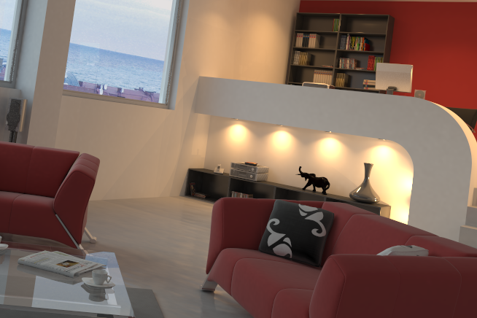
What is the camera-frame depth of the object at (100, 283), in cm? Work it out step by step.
Edges: (83, 283), (115, 284)
Real size across the view ≈ 15.8 cm
Size in the image = sqrt((115 - 83)^2 + (284 - 283)^2) = 32 px
Focal length ≈ 650 px
Distance from the camera = focal length * real size / size in the image = 650 * 15.8 / 32 = 320.9 cm
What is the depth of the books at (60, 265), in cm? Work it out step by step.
Edges: (18, 261), (102, 266)
Real size across the view ≈ 45.9 cm
Size in the image = sqrt((102 - 18)^2 + (266 - 261)^2) = 84 px
Distance from the camera = focal length * real size / size in the image = 650 * 45.9 / 84 = 355.2 cm
